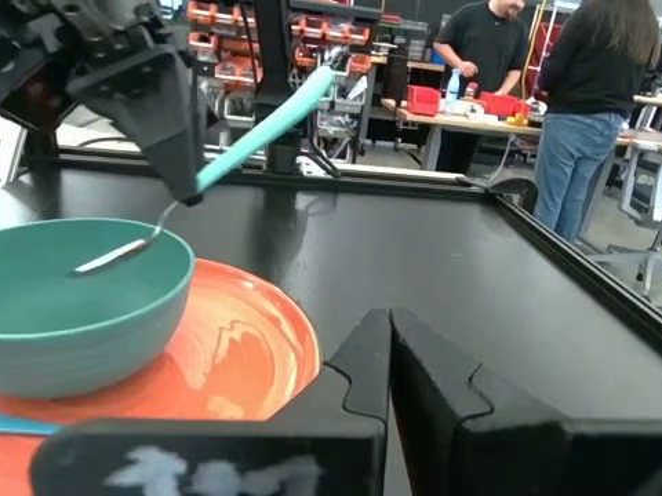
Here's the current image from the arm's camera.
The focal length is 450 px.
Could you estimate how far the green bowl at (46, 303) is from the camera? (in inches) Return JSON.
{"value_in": 12.3}
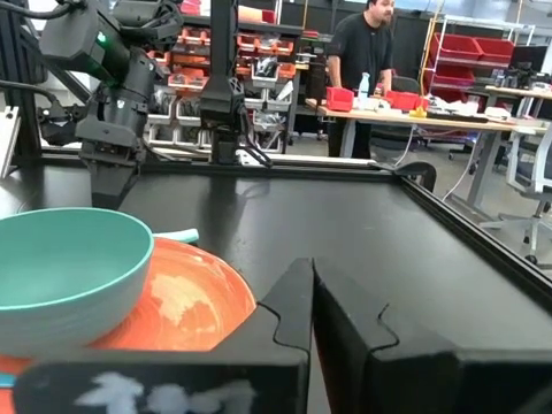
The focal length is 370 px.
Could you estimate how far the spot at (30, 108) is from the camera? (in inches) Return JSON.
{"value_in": 24.4}
